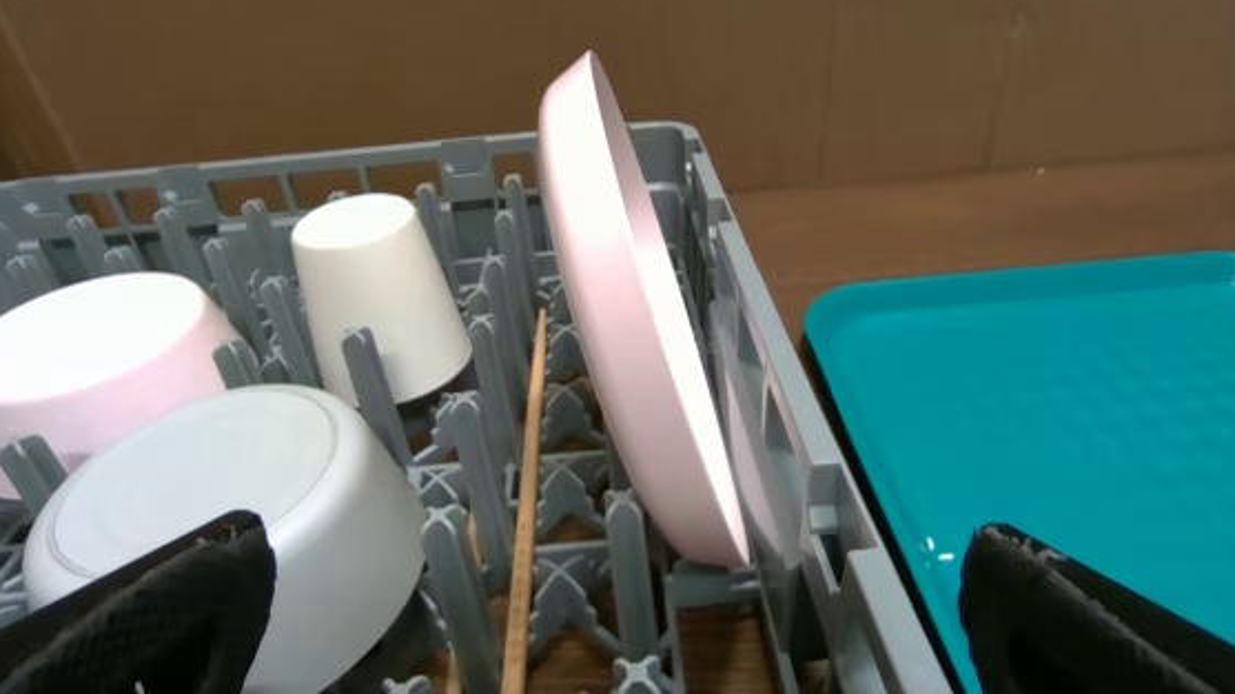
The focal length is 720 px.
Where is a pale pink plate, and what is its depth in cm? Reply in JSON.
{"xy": [615, 269], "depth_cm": 17.6}
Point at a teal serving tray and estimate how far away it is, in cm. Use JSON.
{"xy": [1085, 402], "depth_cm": 35.2}
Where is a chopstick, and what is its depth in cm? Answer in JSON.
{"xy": [522, 568], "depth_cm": 26.3}
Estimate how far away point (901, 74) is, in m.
0.57
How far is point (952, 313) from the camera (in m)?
0.42
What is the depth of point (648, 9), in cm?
53.1
